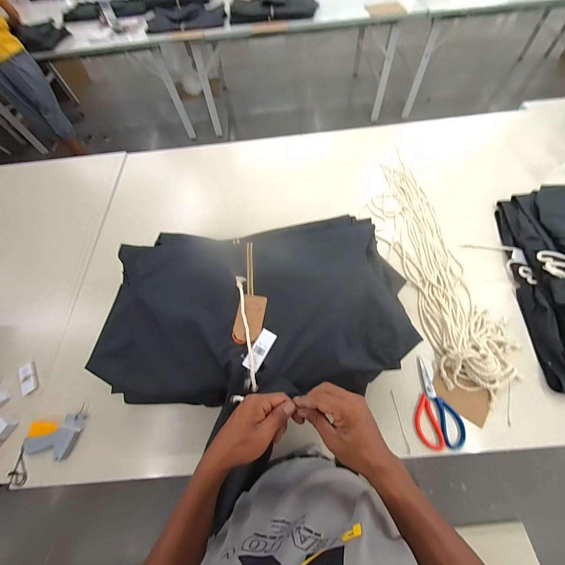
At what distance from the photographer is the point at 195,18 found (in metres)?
1.652

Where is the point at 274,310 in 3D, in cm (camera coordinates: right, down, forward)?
(-1.7, 6.1, 53.3)

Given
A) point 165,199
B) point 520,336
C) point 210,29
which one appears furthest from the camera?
point 210,29

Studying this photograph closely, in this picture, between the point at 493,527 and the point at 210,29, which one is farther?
the point at 210,29

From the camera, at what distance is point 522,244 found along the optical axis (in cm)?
71.2

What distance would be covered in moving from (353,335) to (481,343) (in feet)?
1.225

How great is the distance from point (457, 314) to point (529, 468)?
109.3 cm

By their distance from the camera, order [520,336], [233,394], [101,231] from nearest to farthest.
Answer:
[233,394] → [520,336] → [101,231]

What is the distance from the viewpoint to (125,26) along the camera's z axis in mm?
1681

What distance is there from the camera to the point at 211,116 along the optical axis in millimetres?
2111

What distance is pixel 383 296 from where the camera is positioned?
1.674 ft

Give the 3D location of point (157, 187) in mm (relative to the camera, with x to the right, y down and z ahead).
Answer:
(-594, -451, 1186)

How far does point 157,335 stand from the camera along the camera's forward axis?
1.697ft

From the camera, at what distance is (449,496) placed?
1.076 meters

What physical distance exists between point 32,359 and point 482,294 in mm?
1260

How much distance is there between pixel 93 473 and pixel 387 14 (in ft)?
8.990

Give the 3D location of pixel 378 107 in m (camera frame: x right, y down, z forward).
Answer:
(0.834, -1.516, 2.155)

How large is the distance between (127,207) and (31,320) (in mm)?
519

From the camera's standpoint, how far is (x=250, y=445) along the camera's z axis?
1.034 ft

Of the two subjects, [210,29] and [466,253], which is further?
[210,29]

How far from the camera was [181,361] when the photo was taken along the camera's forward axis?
1.728 ft

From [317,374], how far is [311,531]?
24.1 centimetres

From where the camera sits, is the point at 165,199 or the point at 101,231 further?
the point at 165,199
